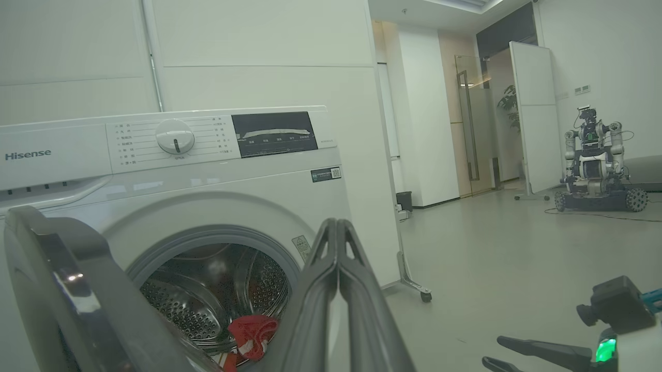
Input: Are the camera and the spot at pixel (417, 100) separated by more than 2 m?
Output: yep
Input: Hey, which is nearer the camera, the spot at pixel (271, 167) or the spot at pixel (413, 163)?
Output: spot at pixel (271, 167)
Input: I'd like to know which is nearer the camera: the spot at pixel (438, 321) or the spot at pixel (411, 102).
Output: spot at pixel (438, 321)
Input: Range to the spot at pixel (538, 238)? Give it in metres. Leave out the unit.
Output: 1.73
